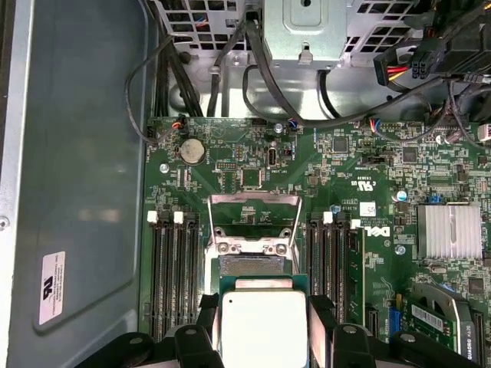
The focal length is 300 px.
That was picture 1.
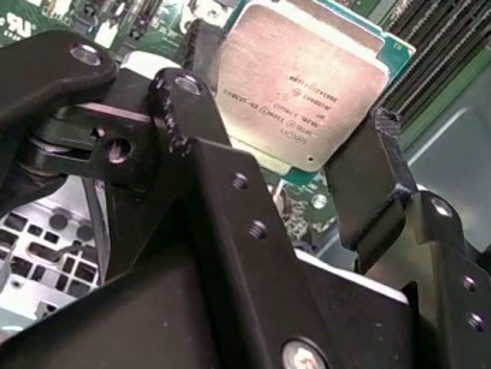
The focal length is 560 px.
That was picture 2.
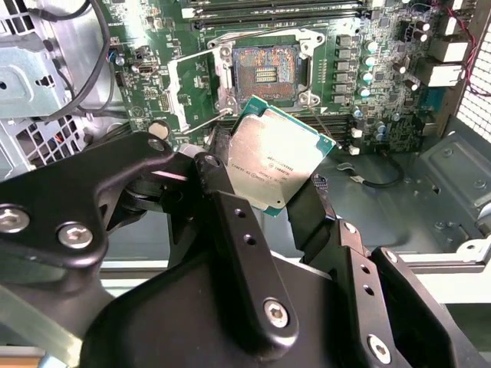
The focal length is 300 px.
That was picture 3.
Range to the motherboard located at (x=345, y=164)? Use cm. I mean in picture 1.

25.2

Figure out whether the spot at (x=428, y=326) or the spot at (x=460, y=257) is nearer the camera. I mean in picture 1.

spot at (x=428, y=326)

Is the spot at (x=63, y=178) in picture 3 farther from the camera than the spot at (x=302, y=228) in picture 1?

No

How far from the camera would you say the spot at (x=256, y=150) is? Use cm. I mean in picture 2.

15.5

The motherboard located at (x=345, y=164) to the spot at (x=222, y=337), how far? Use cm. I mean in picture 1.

17.1

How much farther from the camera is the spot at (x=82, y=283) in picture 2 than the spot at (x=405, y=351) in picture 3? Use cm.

22.1

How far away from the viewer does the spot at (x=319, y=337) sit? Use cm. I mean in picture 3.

7.2

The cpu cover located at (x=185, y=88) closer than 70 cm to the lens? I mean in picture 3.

Yes

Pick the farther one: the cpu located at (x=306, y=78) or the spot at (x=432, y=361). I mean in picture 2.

cpu located at (x=306, y=78)

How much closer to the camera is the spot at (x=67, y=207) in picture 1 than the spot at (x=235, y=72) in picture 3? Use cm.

13.0

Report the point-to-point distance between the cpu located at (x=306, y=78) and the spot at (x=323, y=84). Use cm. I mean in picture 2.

0.5

